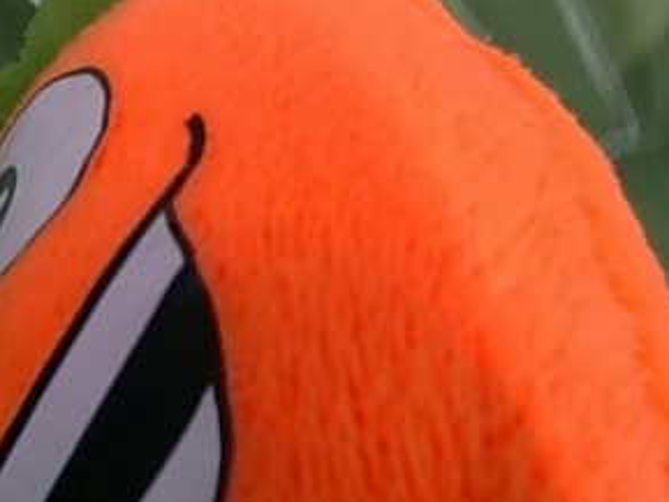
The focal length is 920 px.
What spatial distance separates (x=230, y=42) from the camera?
63 mm

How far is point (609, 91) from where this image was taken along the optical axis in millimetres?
147

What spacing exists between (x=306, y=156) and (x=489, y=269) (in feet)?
0.042

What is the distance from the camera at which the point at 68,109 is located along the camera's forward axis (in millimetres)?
70

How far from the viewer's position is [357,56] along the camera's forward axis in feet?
0.197

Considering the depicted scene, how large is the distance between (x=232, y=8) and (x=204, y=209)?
0.058ft

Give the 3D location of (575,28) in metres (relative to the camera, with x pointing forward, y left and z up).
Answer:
(0.149, -0.038, 0.035)

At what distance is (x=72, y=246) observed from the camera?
0.199ft

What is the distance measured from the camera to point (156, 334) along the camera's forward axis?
5.5 cm

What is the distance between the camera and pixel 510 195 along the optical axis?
5.6 cm

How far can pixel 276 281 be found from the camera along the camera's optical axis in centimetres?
5.4

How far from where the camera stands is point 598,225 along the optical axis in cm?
5.7

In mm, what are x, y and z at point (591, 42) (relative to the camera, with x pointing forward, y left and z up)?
(149, -40, 33)

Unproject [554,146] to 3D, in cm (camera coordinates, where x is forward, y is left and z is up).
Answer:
(6.0, -1.4, 0.7)

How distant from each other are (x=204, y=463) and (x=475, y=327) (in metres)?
0.017

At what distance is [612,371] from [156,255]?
2.7 cm

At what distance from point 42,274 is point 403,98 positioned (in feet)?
0.088
